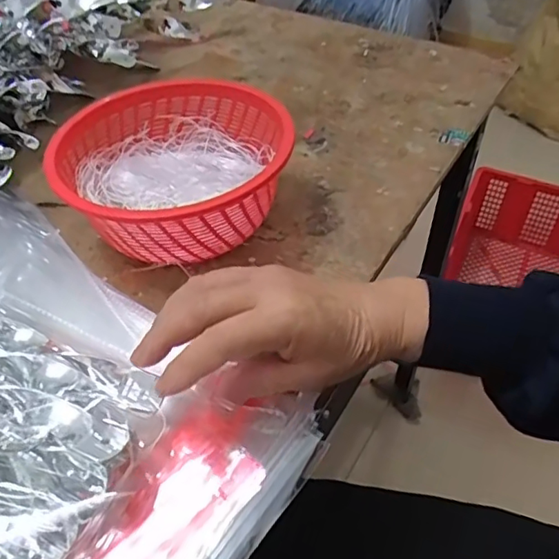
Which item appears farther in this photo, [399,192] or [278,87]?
[278,87]

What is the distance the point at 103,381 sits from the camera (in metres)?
0.31

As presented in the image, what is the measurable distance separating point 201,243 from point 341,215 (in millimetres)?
132

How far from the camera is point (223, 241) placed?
40.1 cm

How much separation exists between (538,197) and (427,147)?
971mm

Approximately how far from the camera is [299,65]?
0.64 metres

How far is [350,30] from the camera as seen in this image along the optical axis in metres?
0.69

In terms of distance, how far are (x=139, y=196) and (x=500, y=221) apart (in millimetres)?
1218

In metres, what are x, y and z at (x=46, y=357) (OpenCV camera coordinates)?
(-0.136, 0.045, 0.322)

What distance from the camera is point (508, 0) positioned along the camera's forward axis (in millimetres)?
1846

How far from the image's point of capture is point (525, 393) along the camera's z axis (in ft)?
1.11

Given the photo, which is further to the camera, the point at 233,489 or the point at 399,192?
the point at 399,192

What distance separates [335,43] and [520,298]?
0.45m

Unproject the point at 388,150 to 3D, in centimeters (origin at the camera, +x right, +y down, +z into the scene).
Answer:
(10.3, -12.3, 52.4)

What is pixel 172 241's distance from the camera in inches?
15.12

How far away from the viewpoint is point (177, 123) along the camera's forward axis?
492 millimetres

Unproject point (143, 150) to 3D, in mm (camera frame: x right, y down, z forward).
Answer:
(-120, -114, 486)

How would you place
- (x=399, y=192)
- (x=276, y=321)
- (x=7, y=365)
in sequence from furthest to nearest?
(x=399, y=192) → (x=7, y=365) → (x=276, y=321)

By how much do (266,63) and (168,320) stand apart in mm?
455

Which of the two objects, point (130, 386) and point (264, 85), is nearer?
point (130, 386)

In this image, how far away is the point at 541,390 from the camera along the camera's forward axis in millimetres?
327

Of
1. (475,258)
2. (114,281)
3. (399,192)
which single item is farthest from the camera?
(475,258)

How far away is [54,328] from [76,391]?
54mm
